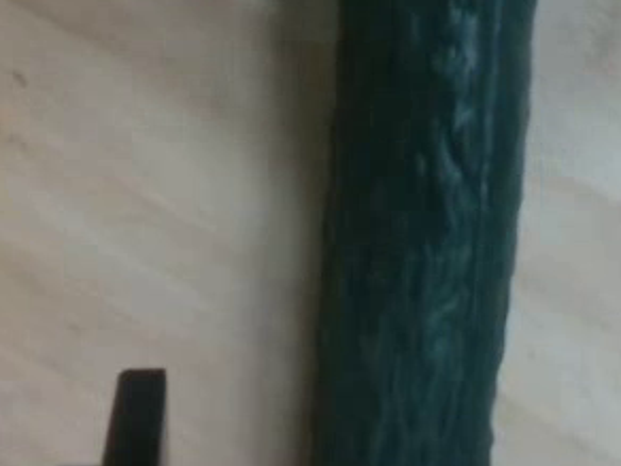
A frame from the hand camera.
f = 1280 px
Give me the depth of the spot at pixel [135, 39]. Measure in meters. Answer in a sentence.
The spot at pixel [135, 39] lies at roughly 0.273 meters from the camera.
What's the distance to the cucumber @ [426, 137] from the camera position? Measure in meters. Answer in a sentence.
In camera coordinates, the cucumber @ [426, 137] has a depth of 0.241 meters.
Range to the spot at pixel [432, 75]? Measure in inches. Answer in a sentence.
Along the camera's viewing axis, the spot at pixel [432, 75] is 9.5 inches out.
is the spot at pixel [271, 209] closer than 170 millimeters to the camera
no
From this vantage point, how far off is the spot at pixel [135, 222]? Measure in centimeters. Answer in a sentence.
From where the picture was taken, the spot at pixel [135, 222] is about 27.2 centimeters away.
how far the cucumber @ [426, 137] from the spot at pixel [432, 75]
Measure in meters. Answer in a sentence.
Going straight from the cucumber @ [426, 137] to the spot at pixel [432, 75] covers 0.012 meters.
